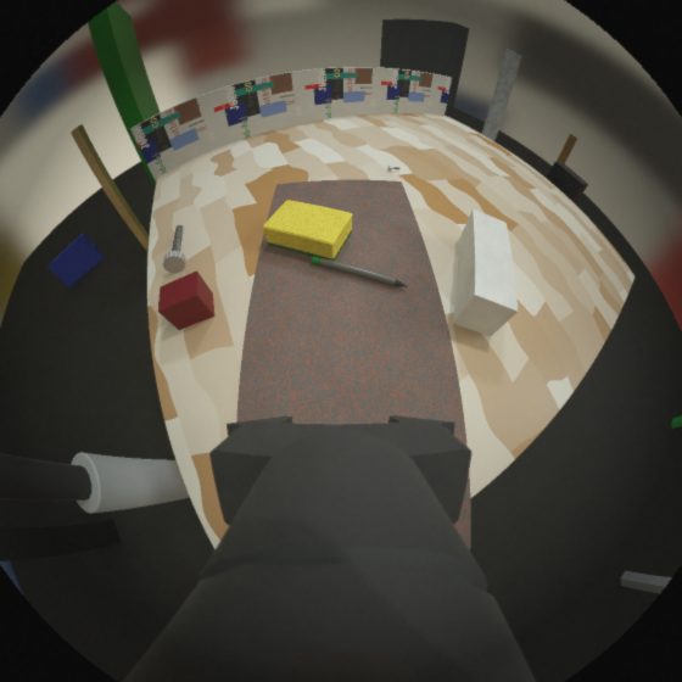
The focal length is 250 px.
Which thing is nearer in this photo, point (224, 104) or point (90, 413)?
point (224, 104)

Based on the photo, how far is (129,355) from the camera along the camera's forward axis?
1.068m

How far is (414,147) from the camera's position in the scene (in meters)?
0.519

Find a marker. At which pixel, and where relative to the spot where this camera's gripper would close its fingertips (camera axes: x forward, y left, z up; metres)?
(357, 272), offset (0.165, -0.021, 0.139)

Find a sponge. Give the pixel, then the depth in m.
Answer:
(308, 229), 0.313 m

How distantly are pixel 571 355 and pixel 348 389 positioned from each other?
1.156ft

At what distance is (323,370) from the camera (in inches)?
10.78

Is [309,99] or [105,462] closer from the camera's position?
[105,462]

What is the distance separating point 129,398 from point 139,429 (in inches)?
7.16

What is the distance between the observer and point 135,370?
1.031m

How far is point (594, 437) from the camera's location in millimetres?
843

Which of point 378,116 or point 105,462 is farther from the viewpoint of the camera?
point 378,116

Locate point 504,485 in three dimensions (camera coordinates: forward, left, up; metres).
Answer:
(0.813, -0.711, -0.626)

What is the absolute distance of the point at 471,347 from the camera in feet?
0.937

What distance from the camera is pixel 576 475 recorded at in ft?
2.545

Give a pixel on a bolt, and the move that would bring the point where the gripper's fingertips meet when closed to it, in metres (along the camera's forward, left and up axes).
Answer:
[175,257], offset (0.162, 0.250, 0.177)

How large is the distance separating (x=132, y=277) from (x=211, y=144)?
1.317 meters

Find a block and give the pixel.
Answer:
(186, 301)

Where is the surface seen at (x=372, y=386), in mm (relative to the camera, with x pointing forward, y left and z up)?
(266, -33, -49)

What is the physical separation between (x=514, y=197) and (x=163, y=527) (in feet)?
5.677

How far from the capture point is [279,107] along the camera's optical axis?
0.528 metres
